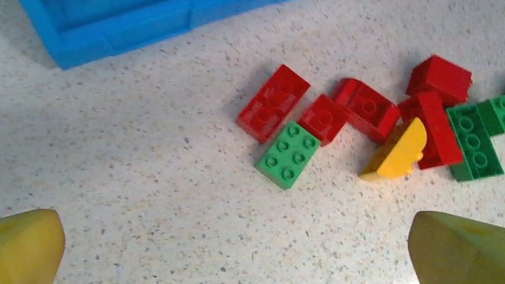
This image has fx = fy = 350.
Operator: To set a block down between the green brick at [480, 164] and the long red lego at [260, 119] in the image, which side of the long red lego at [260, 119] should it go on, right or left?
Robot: Right.
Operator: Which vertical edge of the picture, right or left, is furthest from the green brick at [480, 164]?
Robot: Left.
